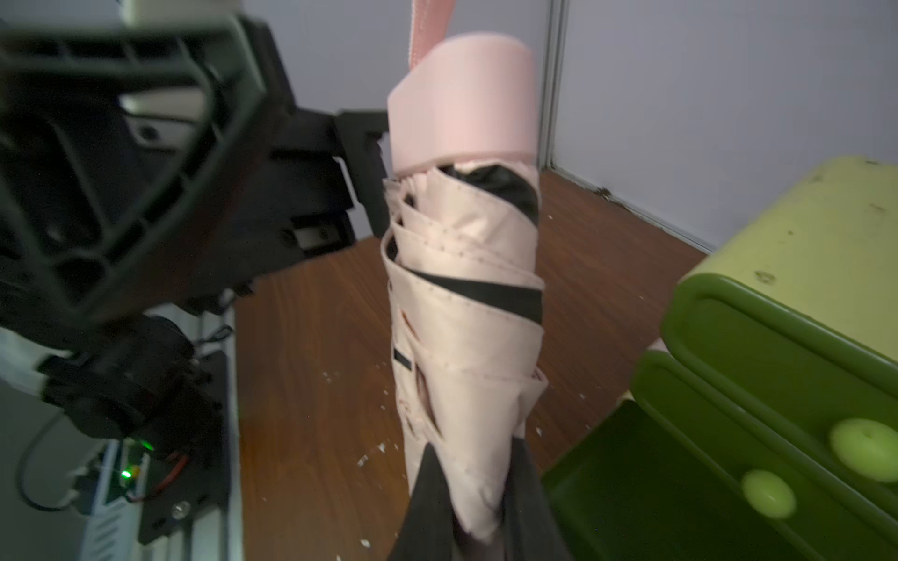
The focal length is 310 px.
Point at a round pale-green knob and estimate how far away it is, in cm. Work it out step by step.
Position in the image: (768, 493)
Edge pixels: (754, 508), (782, 480)
Size in pixels = sqrt((782 - 754)^2 + (508 - 480)^2) = 40 px
True size: about 2.5 cm
Depth = focal length * true size / size in pixels = 310 * 2.5 / 40 = 19.4 cm
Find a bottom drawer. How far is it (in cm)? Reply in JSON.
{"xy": [824, 530], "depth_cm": 17.5}
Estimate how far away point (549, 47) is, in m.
0.666
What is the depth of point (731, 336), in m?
0.179
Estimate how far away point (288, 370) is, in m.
0.432
